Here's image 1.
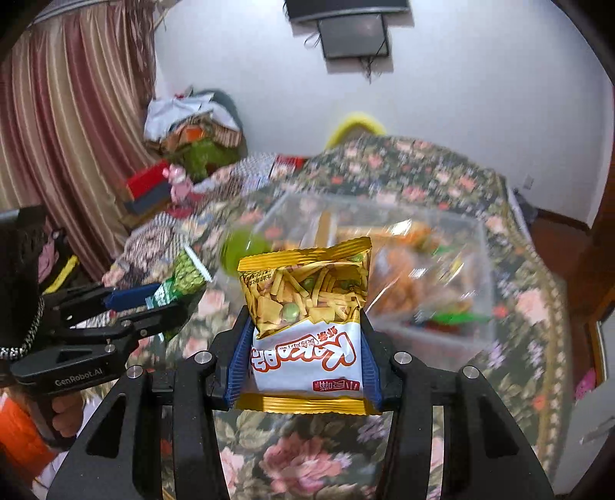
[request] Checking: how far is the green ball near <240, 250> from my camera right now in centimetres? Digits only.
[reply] 21.4
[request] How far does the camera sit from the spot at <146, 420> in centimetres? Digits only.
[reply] 4.8
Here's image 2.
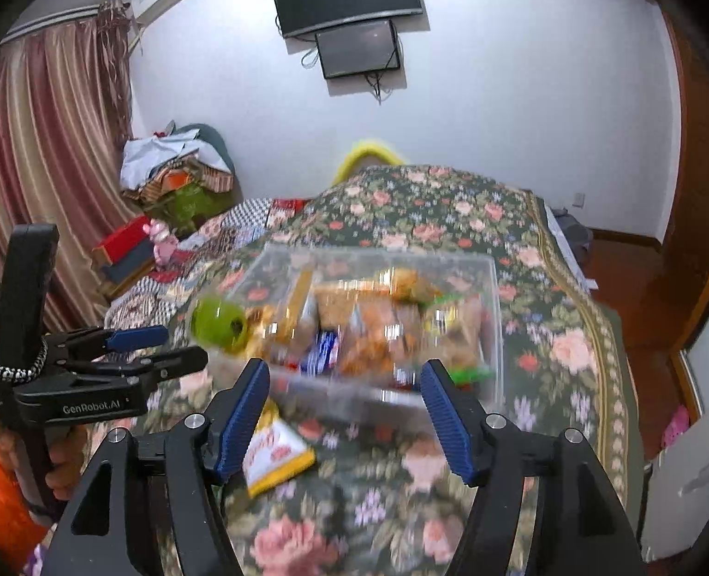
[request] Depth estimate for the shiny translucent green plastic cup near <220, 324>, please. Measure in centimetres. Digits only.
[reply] 22.1
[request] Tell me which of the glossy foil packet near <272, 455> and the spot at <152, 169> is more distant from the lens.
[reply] spot at <152, 169>
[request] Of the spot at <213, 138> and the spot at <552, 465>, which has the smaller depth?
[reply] spot at <552, 465>
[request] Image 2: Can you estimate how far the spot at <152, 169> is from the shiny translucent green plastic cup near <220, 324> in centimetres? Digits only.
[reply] 156.6
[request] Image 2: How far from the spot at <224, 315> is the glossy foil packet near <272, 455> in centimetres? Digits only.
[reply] 12.3
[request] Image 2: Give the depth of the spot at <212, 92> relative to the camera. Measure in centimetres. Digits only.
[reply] 131.2
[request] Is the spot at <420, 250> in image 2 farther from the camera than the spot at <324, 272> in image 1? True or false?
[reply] true
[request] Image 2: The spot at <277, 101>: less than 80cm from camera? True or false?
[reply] false
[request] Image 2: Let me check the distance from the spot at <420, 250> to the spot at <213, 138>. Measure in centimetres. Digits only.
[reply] 162.0
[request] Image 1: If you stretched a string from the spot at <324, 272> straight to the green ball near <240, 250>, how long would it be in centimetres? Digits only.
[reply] 13.2
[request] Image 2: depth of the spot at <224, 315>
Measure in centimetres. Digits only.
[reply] 22.3
